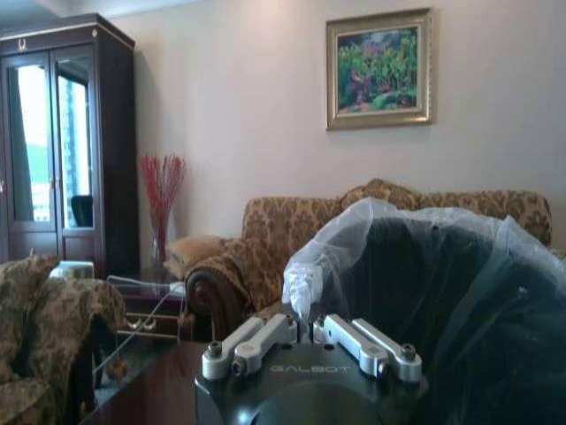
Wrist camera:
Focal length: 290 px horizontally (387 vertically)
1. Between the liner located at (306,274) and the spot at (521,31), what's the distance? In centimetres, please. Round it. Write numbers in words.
Two hundred seventy-two centimetres.
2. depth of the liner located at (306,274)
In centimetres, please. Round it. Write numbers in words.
Twenty-two centimetres.
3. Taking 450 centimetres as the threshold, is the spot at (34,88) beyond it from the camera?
Nope.
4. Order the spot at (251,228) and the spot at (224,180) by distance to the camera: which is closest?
The spot at (251,228).
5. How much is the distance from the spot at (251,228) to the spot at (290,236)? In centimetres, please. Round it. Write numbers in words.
Thirty centimetres.
